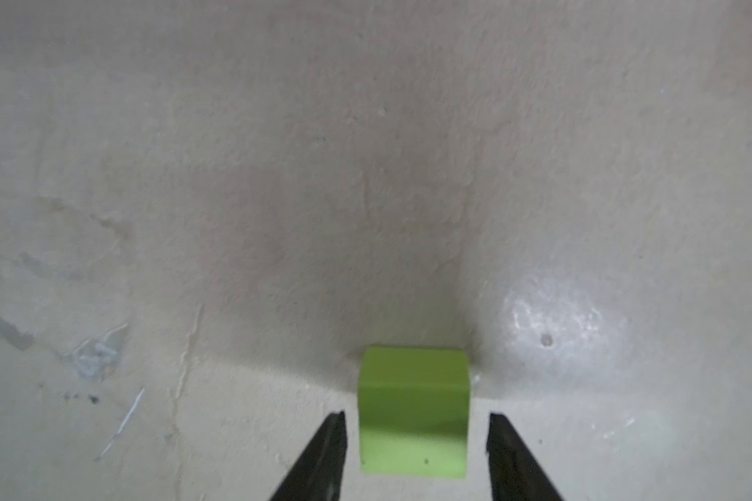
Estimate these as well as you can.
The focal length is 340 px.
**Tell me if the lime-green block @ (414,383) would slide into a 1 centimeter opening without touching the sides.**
no

